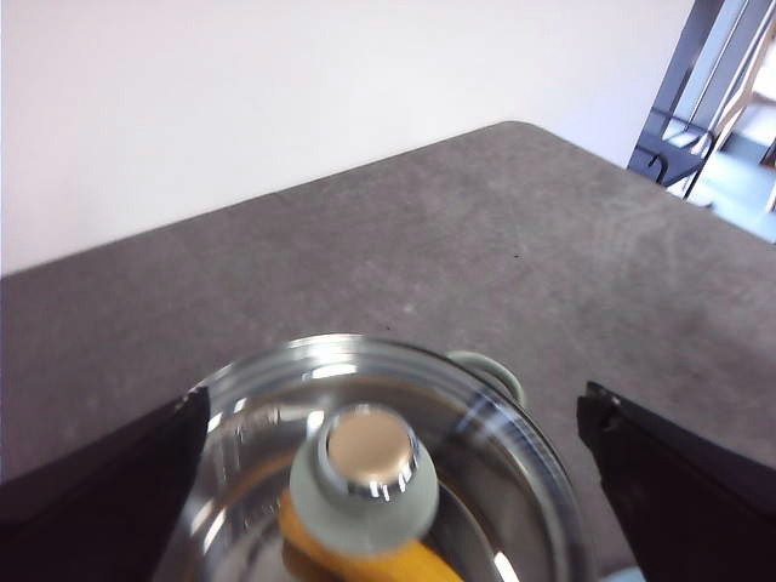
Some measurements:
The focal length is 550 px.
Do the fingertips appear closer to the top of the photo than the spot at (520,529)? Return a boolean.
true

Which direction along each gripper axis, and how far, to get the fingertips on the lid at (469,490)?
49 mm to the right, 183 mm down, 185 mm forward

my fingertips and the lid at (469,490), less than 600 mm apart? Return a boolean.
true

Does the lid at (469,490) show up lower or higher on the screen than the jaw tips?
lower

